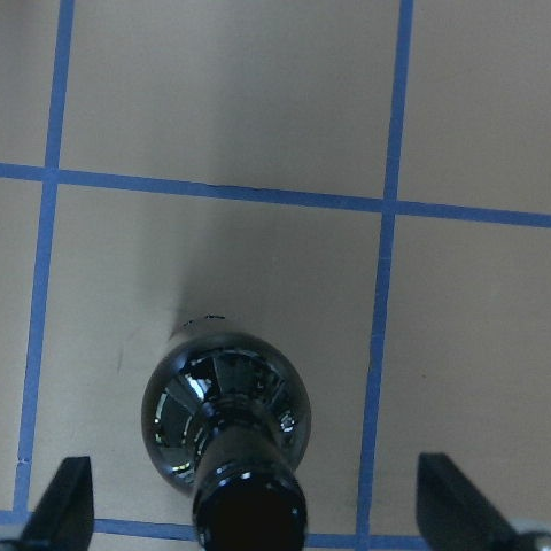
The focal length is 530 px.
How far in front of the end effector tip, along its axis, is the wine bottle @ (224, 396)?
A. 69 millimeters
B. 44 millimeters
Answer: B. 44 millimeters
